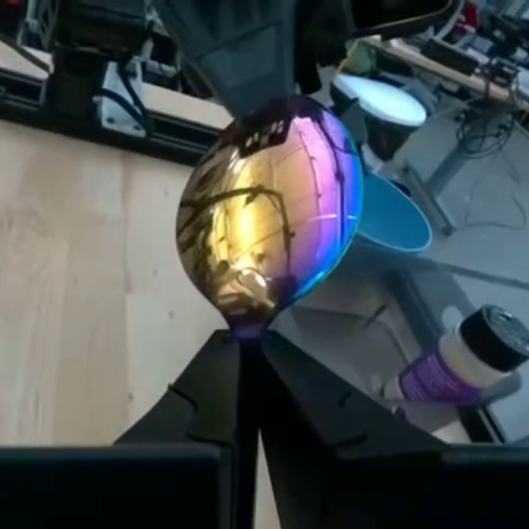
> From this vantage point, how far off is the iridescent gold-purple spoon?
From the viewpoint of this photo, the iridescent gold-purple spoon is 103 millimeters away.
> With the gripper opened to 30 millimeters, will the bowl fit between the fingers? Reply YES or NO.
NO
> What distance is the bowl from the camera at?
The estimated depth of the bowl from the camera is 99 millimeters.
